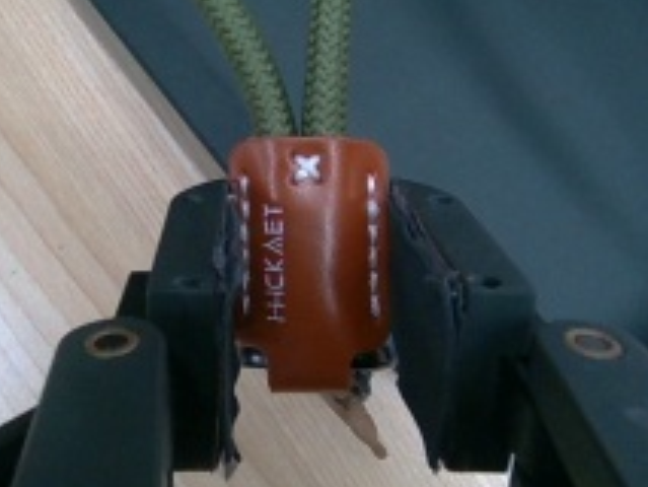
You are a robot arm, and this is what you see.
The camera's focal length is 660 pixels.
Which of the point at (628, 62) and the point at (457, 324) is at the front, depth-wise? Going with the point at (457, 324).
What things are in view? In view are a brown leather tag with white stitching, a green braided cord, dark gripper jaws, a light wooden surface and a dark greenish flat surface.
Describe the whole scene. Two dark gripper jaws are closed around a brown leather tag with white stitching and light lettering. A green braided cord runs from the tag toward the top of the photo. Behind it are a light wood-grain surface and a dark greenish flat surface.
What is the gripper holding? The gripper is holding a brown leather tag attached to a green braided cord.
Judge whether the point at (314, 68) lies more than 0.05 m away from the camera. yes
